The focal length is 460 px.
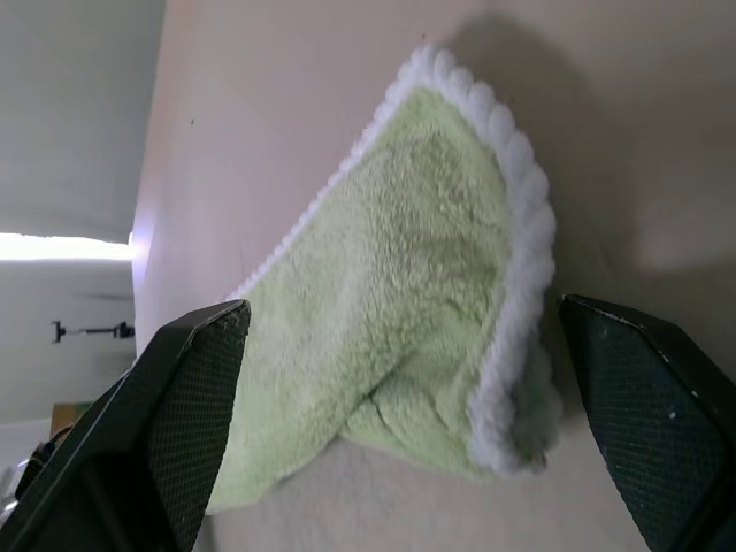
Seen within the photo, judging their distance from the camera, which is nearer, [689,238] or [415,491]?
[689,238]

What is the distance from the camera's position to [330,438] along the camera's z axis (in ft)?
0.500

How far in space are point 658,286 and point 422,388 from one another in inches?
2.04

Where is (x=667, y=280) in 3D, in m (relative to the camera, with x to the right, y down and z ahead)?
(0.058, 0.001, 0.084)

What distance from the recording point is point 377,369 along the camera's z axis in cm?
11.4

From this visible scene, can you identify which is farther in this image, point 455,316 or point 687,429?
point 455,316

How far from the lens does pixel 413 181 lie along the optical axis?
107 mm

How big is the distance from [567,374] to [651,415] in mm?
20

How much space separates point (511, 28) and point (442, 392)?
0.088 metres

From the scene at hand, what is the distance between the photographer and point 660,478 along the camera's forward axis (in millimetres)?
66

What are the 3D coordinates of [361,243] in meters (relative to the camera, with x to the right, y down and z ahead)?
(0.000, -0.009, 0.121)

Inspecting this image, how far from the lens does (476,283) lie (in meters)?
0.089

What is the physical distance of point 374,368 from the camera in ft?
0.377

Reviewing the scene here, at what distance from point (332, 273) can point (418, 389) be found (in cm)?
5.0

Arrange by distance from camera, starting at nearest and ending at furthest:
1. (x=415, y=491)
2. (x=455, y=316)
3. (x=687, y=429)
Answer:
(x=687, y=429) → (x=455, y=316) → (x=415, y=491)

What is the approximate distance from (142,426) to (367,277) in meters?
0.068

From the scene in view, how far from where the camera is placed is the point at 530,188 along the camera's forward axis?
8.4cm

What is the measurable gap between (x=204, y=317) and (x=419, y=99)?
0.237ft

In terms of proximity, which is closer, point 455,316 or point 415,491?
point 455,316

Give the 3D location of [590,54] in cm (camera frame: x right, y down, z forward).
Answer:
(4.7, -4.5, 9.1)

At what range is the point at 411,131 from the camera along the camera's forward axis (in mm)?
112

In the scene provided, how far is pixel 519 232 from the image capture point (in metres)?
0.085

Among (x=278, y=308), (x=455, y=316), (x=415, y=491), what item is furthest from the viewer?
(x=278, y=308)
